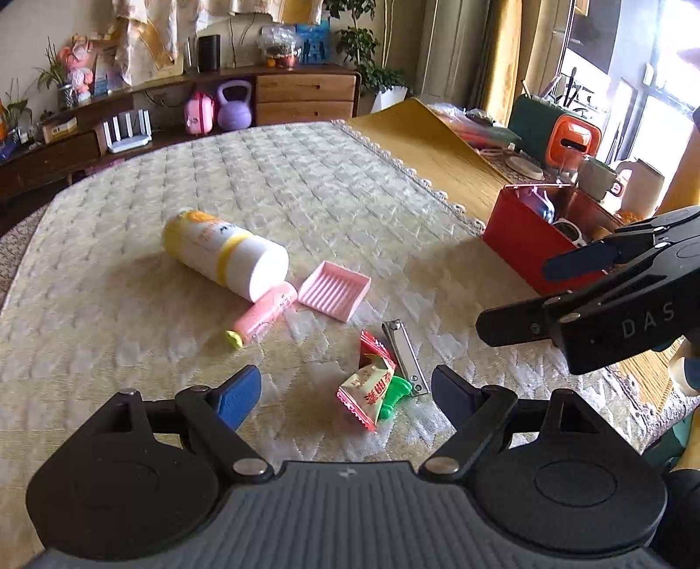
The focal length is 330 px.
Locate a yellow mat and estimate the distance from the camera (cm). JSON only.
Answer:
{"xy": [438, 149], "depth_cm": 52.6}

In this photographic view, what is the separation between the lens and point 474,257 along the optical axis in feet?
0.998

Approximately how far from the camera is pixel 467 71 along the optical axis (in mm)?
1381

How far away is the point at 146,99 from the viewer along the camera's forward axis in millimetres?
1306

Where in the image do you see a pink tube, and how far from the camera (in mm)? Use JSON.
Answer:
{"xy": [260, 320], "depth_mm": 210}

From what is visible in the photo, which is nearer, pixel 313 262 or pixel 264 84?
pixel 313 262

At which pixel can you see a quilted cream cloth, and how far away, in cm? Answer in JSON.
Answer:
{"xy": [306, 184], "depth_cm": 37.7}

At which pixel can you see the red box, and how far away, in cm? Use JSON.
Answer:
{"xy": [521, 245], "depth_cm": 28.2}

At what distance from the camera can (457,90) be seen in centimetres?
146.9

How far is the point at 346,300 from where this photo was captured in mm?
241

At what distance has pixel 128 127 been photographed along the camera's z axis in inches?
50.86

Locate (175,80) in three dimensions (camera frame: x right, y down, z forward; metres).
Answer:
(-0.840, -1.031, 1.196)

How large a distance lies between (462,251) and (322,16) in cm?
170.3

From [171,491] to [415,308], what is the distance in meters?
0.219

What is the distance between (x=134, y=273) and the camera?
245mm

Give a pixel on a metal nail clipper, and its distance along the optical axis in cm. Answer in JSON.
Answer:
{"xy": [405, 355], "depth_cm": 21.1}

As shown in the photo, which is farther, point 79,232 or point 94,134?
point 94,134

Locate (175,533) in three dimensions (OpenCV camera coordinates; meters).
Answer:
(-0.028, 0.040, 0.037)

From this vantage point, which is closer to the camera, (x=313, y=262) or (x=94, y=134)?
(x=313, y=262)

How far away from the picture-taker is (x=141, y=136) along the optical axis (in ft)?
4.350

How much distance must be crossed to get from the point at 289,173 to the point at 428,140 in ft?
0.957

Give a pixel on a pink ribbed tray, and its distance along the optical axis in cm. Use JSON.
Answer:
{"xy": [335, 289], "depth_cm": 24.8}

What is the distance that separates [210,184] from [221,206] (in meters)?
0.062
